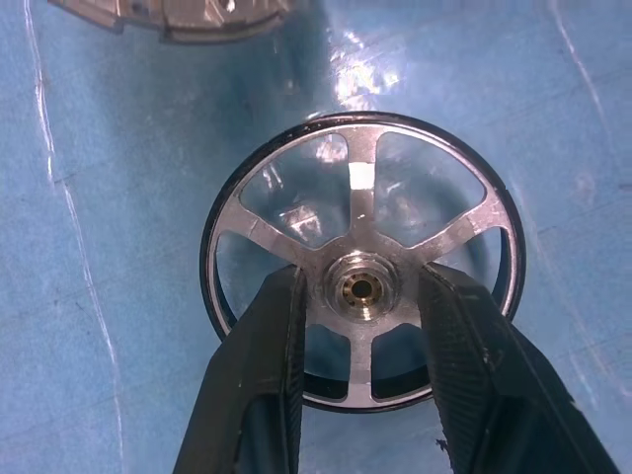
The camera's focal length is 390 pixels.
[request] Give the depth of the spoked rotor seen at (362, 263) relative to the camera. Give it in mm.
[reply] 101
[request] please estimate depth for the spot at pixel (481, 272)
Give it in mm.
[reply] 126
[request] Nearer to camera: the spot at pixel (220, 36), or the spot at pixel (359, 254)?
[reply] spot at pixel (220, 36)
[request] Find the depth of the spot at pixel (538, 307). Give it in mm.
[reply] 122
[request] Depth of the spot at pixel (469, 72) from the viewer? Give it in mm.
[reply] 122
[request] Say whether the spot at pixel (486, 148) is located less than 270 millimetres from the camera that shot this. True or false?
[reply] True
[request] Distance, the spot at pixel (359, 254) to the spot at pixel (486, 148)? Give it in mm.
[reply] 57
